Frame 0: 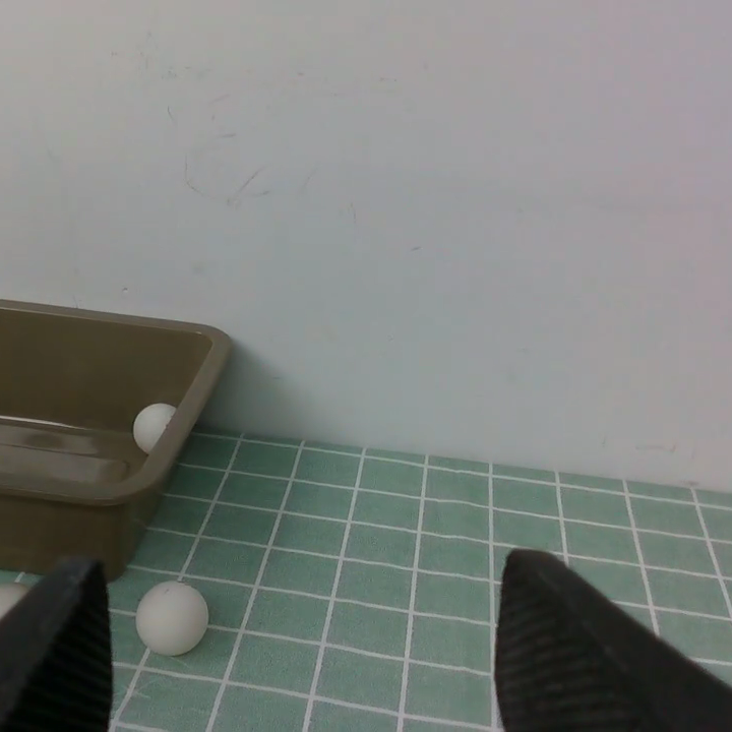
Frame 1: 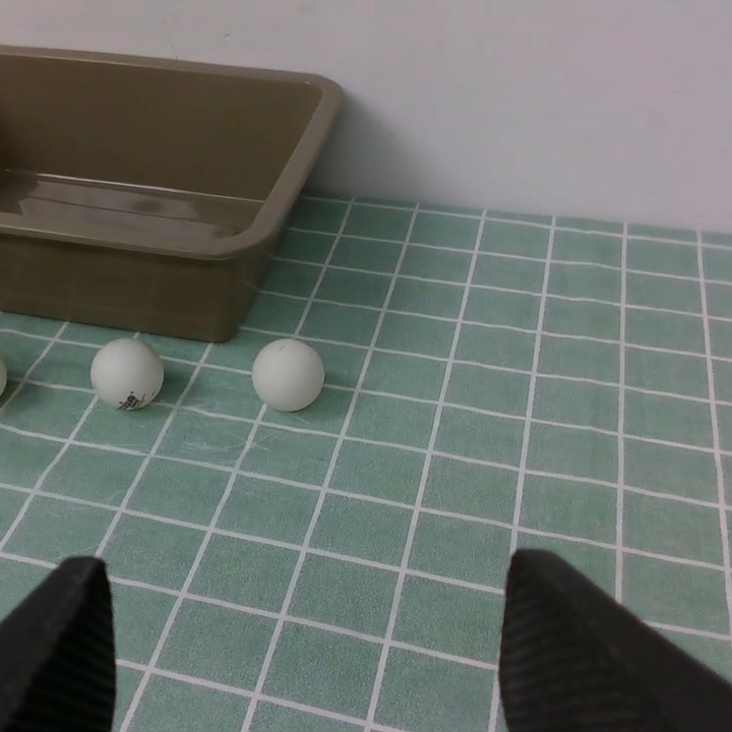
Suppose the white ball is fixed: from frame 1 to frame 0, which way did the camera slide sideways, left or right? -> right
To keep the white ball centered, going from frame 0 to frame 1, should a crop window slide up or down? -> up
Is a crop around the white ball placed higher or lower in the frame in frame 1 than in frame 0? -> higher
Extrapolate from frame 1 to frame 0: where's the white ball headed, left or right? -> left
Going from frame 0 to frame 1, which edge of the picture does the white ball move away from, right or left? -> left
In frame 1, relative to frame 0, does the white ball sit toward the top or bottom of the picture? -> top
